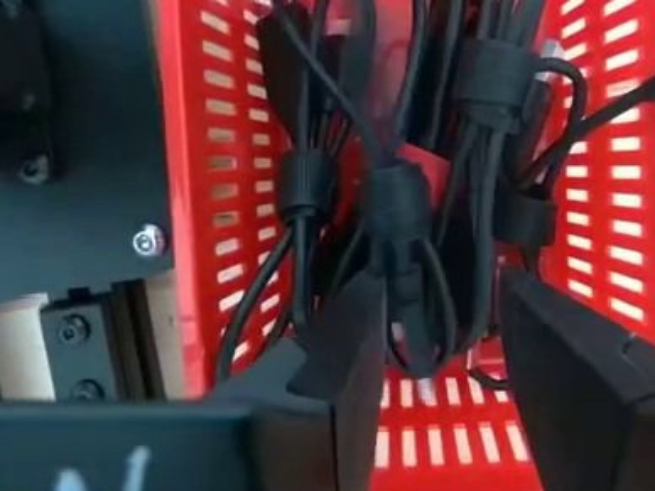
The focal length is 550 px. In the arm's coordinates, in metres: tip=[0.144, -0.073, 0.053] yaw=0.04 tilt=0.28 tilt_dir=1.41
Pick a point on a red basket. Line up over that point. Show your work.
Red basket: pixel (449, 442)
Spot straight below the gripper: (434, 274)
Error right in the picture ≈ 0.005 m
Error up in the picture ≈ -0.048 m
Picture right, in the arm's axes = (cos(yaw), sin(yaw)) = (cos(0.04), sin(0.04)) = (0.999, 0.040)
Picture up, in the arm's axes = (-sin(yaw), cos(yaw)) = (-0.040, 0.999)
Move = error right × picture right + error up × picture up = 0.005 × (0.999, 0.040) + (-0.048) × (-0.040, 0.999) = (0.007, -0.048) m
Target = tip + move = (0.144, -0.073) + (0.007, -0.048) = (0.151, -0.121) m
Length of the move = √(0.007² + (-0.048)²) = 0.049 m
Lined up before moving (within 0.02 m)? 0.049 ≥ 0.02, so no
